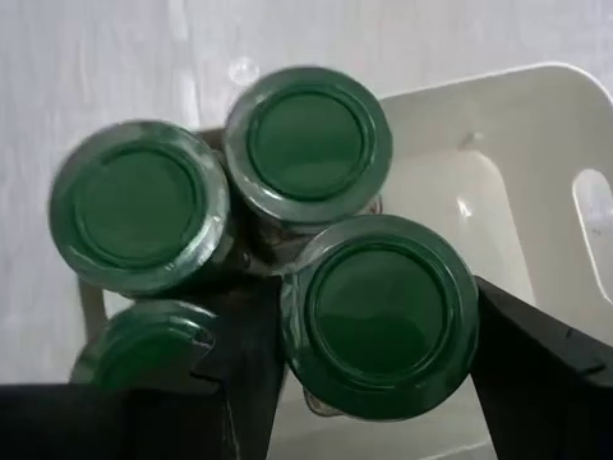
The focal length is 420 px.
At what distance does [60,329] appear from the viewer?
0.210 metres

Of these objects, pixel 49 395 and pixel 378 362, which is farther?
pixel 378 362

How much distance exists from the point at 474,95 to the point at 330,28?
8.7 cm

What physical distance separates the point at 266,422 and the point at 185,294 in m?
0.041

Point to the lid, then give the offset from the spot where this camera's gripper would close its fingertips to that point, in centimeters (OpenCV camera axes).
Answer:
[299,345], offset (-2.1, 0.5, -2.3)

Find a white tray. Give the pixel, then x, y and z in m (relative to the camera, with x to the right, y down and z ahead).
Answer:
(548, 192), at (0.134, -0.021, 0.220)

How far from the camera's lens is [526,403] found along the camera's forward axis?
0.232 feet

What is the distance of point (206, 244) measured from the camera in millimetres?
100

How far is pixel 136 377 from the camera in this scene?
3.88 inches

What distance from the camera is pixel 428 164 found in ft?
0.719

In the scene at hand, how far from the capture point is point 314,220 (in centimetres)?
10.3

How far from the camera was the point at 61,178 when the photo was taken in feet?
0.342

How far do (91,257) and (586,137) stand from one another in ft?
0.818

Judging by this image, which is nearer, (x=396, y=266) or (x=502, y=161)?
(x=396, y=266)

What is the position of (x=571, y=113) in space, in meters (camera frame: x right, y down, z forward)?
(0.151, -0.067, 0.223)

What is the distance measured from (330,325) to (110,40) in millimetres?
208

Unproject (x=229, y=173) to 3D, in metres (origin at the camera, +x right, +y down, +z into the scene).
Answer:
(-0.019, -0.015, 0.109)

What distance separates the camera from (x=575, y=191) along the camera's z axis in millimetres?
220

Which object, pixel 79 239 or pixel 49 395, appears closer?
pixel 49 395
